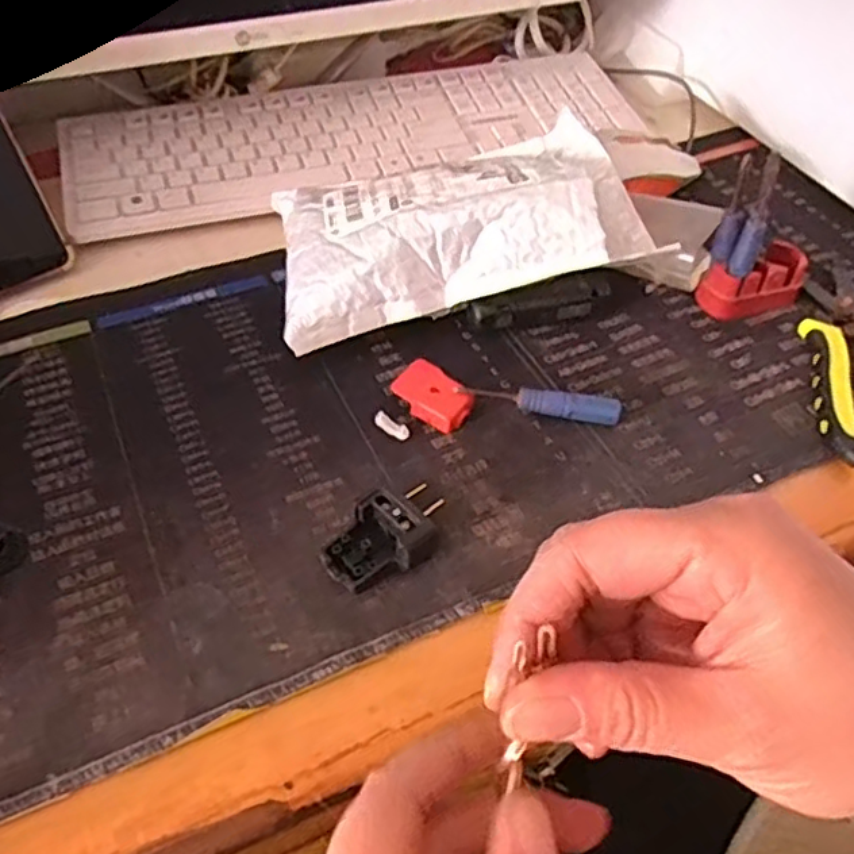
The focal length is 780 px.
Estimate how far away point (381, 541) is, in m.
0.346
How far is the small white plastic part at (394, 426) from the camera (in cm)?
41.3
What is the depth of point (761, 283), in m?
0.462
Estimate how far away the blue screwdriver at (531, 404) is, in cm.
41.8
